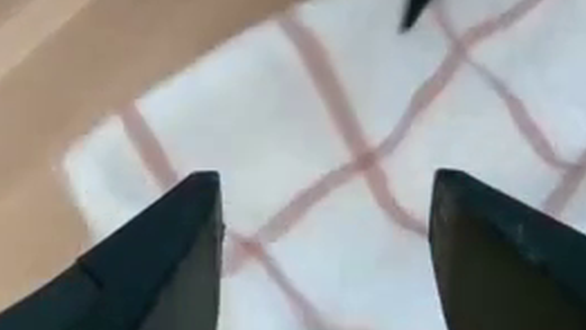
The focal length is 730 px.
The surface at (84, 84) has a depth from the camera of 0.31 metres.
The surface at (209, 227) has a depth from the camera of 0.09 metres.
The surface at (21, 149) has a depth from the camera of 0.29 metres.
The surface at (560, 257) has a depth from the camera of 0.08 metres.
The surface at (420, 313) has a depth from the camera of 0.24 metres.
